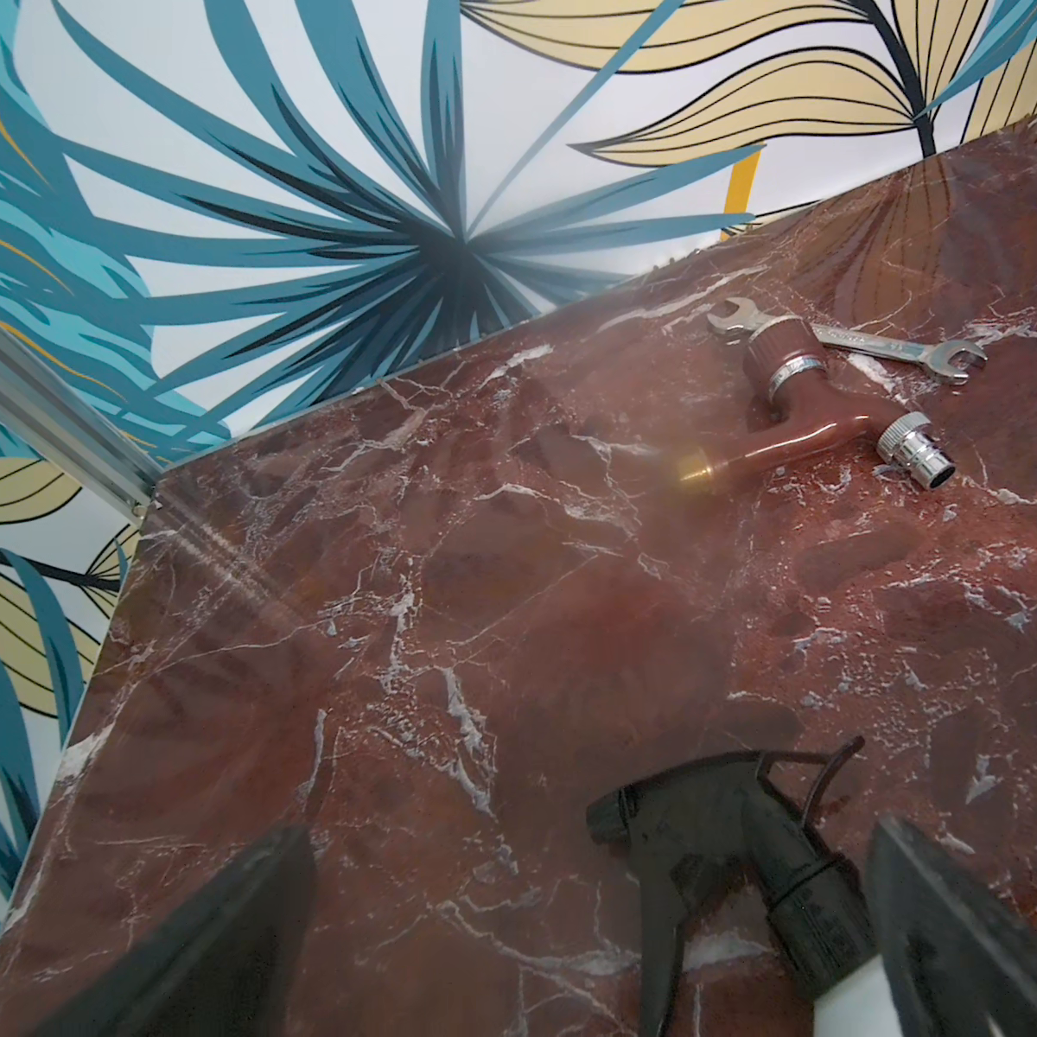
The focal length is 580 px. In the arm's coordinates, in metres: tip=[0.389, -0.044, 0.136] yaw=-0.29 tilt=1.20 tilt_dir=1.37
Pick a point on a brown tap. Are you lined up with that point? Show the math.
Brown tap: pixel (798, 423)
Going straight down, the gripper lands at: (672, 941)
Gap right in the image: about 0.079 m
Gap up in the image: about 0.185 m
Image right, in the arm's axes = (cos(yaw), sin(yaw)) = (cos(-0.29), sin(-0.29)) = (0.958, -0.286)
Image up, in the arm's axes = (-sin(yaw), cos(yaw)) = (0.286, 0.958)
Move = gap right * image right + gap up * image up = 0.079 * (0.958, -0.286) + 0.185 * (0.286, 0.958) = (0.129, 0.155) m
Goal = tip + move = (0.389, -0.044) + (0.129, 0.155) = (0.518, 0.111) m
Distance to move = sqrt(0.129^2 + 0.155^2) = 0.202 m
Lined up (within 0.02 m)? 0.202 >= 0.02, so no
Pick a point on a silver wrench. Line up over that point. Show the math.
Silver wrench: pixel (880, 345)
Going straight down, the gripper lands at: (672, 941)
Gap right in the image: about 0.137 m
Gap up in the image: about 0.245 m
Image right, in the arm's axes = (cos(yaw), sin(yaw)) = (cos(-0.29), sin(-0.29)) = (0.958, -0.286)
Image up, in the arm's axes = (-sin(yaw), cos(yaw)) = (0.286, 0.958)
Move = gap right * image right + gap up * image up = 0.137 * (0.958, -0.286) + 0.245 * (0.286, 0.958) = (0.201, 0.196) m
Goal = tip + move = (0.389, -0.044) + (0.201, 0.196) = (0.590, 0.152) m
Distance to move = sqrt(0.201^2 + 0.196^2) = 0.281 m
Lined up before the move (within 0.02 m)? 0.281 >= 0.02, so no
